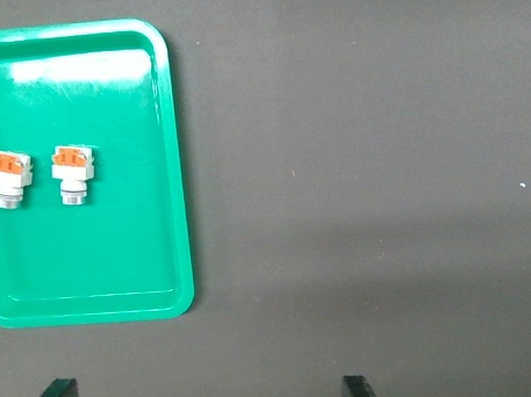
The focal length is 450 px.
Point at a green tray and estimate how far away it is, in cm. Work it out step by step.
Pixel: (106, 260)
Opposite edges: (41, 27), (73, 324)
Apparent size = √((73 - 41)² + (324 - 27)²) = 299 px
Actual size ≈ 33.2 cm
Depth = focal length × actual size / apparent size = 450 × 33.2 / 299 = 50.0 cm
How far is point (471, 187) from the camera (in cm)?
51.5
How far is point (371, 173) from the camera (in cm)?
51.5
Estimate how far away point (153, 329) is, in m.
0.573
